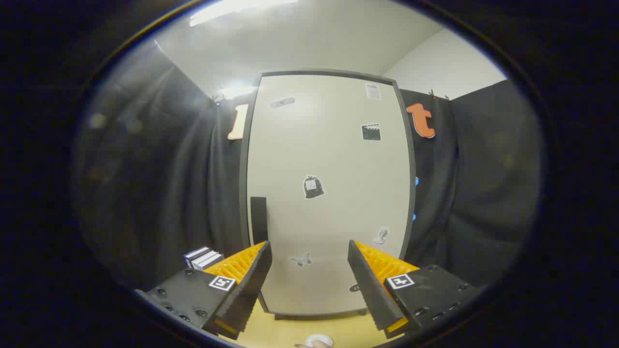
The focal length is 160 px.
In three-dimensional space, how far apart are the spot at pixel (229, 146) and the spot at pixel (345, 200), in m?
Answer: 0.944 metres.
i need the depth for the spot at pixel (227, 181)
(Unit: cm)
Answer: 84.3 centimetres.
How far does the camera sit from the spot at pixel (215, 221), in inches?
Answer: 30.7 inches.
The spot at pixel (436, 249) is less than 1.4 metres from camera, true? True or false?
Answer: True.
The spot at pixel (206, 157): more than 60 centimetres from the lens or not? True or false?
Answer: True.
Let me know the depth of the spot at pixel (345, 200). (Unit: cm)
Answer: 20.5 centimetres.
